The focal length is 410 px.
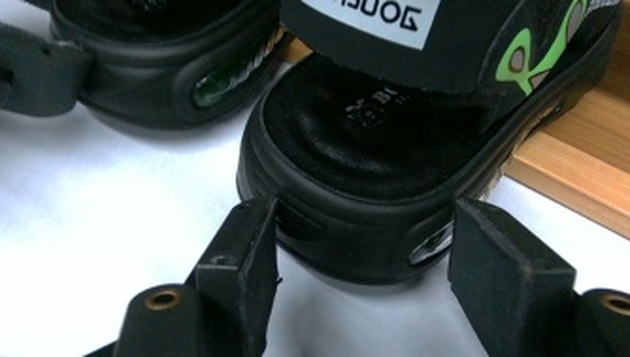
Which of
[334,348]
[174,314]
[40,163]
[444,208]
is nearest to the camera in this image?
[174,314]

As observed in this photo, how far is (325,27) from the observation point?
0.094 metres

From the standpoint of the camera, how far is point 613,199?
13.7cm

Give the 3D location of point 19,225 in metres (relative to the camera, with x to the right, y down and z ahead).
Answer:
(-0.095, 0.015, 0.132)

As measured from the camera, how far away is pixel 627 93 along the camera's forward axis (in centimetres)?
17.9

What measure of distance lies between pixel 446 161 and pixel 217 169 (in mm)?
85

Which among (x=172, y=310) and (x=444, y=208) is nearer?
(x=172, y=310)

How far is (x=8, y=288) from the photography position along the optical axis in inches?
4.70

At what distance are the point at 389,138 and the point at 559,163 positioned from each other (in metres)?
0.085

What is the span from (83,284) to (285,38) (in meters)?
0.118

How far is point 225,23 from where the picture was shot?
0.140m

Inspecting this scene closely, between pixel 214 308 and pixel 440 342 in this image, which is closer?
pixel 214 308

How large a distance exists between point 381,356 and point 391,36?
8.3 centimetres

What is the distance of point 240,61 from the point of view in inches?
5.84

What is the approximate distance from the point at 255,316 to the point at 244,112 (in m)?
0.109

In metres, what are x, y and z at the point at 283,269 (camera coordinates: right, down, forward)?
(-0.010, 0.028, 0.127)

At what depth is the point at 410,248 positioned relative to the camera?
0.298ft

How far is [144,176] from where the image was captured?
0.146 metres

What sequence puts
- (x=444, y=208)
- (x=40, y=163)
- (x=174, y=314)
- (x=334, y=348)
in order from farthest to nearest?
(x=40, y=163) > (x=334, y=348) > (x=444, y=208) > (x=174, y=314)

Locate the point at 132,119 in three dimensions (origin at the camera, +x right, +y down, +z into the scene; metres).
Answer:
(-0.061, -0.020, 0.141)

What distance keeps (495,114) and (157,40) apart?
101 mm

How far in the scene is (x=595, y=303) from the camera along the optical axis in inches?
2.39

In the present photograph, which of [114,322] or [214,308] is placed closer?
[214,308]
